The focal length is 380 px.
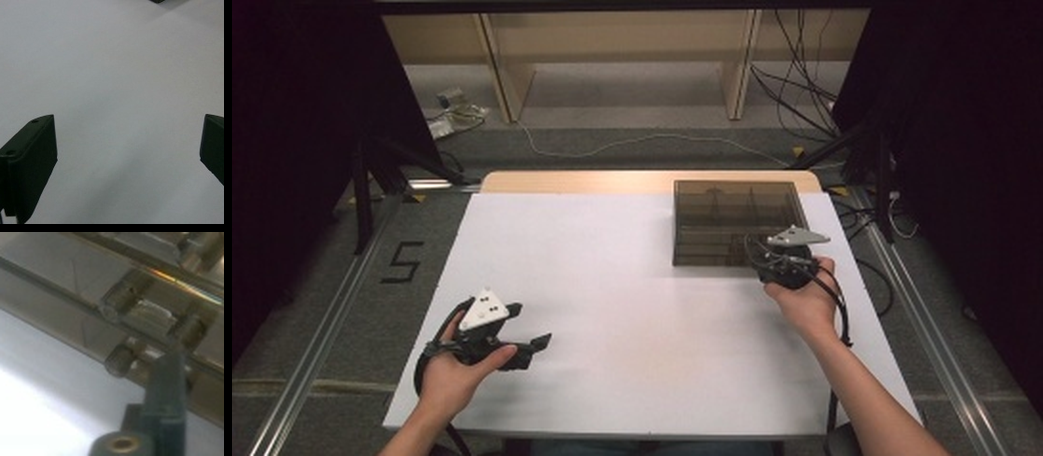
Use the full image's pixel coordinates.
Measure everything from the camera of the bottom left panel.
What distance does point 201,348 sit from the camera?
0.13 m

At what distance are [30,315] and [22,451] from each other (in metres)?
0.06

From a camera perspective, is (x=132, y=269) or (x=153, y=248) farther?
(x=132, y=269)

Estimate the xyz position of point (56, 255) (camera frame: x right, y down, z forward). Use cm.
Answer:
(-1.9, -3.1, 14.2)

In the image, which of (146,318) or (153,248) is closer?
(153,248)

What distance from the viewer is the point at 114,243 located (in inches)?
4.71

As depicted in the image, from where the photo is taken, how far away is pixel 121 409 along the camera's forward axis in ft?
0.54

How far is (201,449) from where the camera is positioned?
151 millimetres

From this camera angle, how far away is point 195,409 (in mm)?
157

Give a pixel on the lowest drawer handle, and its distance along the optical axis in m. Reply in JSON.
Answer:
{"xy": [134, 360], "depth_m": 0.156}

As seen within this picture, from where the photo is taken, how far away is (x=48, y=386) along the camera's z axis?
17.4 centimetres

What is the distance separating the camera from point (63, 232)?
5.16 inches

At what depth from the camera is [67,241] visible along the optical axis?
13.3 cm

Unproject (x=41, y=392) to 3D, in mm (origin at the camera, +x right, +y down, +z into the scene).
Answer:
(-30, 21, 172)

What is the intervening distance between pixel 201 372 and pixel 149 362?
24 mm

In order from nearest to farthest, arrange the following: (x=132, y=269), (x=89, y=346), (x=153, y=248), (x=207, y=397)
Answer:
(x=153, y=248) → (x=132, y=269) → (x=207, y=397) → (x=89, y=346)

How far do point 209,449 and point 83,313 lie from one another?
0.08 metres
